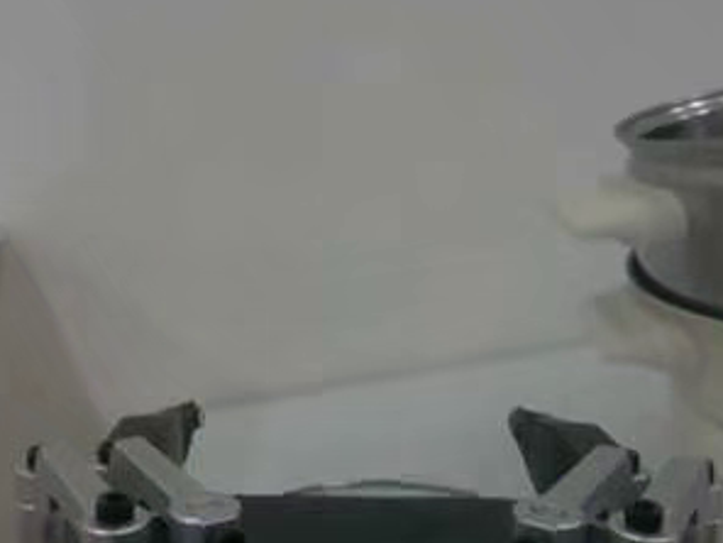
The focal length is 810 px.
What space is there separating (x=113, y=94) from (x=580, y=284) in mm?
439

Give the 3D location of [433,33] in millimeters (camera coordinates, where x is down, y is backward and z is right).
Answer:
(-197, -658, 59)

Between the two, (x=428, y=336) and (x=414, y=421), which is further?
(x=428, y=336)

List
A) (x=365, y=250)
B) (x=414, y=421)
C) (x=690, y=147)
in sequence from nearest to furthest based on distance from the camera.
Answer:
(x=690, y=147) → (x=414, y=421) → (x=365, y=250)

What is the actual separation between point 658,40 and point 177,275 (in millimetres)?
457

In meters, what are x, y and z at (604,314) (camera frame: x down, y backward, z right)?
(0.021, -0.421, 0.124)

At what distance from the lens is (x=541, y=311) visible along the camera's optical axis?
2.368 feet

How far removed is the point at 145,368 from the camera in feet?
2.47

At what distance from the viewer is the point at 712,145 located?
0.33 meters

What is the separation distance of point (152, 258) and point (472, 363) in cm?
30.2

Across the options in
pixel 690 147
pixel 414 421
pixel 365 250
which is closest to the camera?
pixel 690 147

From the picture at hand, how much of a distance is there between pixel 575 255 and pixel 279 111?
0.28 meters

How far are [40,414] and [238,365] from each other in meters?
0.20

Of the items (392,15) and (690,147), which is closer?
(690,147)

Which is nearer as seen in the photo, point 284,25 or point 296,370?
point 284,25

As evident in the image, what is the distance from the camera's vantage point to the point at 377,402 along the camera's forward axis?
0.69 meters

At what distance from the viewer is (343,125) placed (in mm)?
683

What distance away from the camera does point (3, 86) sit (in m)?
0.68

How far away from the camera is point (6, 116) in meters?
0.69

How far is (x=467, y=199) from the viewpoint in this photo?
696mm

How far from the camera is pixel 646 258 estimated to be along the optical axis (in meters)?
0.40

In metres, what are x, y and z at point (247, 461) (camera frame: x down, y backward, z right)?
(0.147, -0.633, -0.090)

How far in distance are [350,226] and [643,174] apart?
14.28 inches
